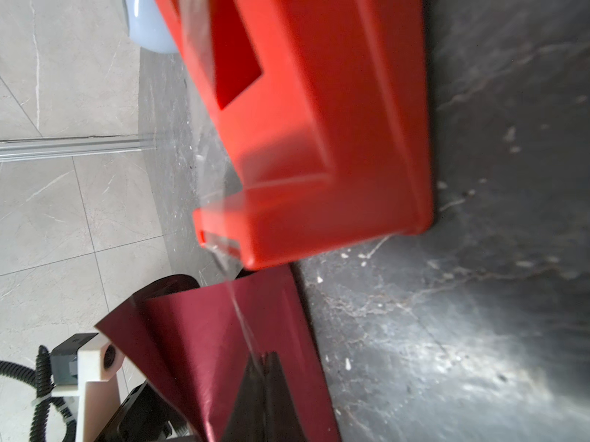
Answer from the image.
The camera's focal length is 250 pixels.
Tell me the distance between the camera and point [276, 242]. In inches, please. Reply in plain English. The camera depth at point [276, 242] is 2.2 inches.
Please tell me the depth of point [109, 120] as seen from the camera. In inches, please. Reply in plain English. Seen from the camera, point [109, 120] lies at a depth of 23.8 inches.
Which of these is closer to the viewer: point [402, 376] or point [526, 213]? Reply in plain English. Of point [526, 213] and point [402, 376], the one nearer the lens is point [526, 213].
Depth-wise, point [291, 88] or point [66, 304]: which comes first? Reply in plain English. For point [291, 88] versus point [66, 304], closer to the camera is point [291, 88].
